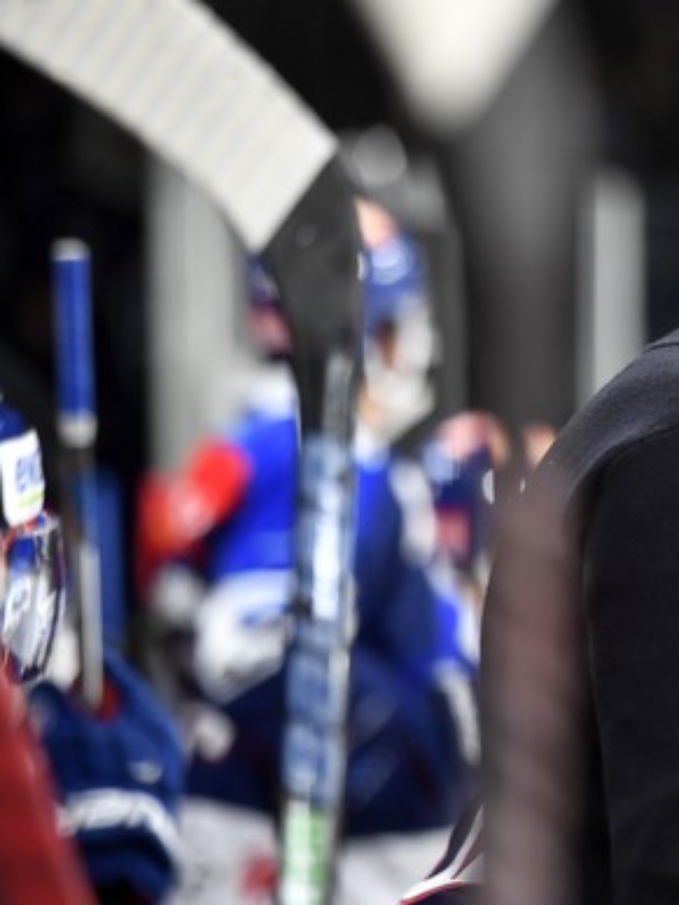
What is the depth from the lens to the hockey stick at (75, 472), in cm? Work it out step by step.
Edge pixels: (69, 237), (87, 707)
Actual size across the line of sight ~ 29.9 cm
Size in the image = sqrt((87 - 69)**2 + (707 - 237)**2) = 470 px
Focal length ~ 11720 px
Depth = focal length * actual size / size in the image = 11720 * 29.9 / 470 = 745.6 cm
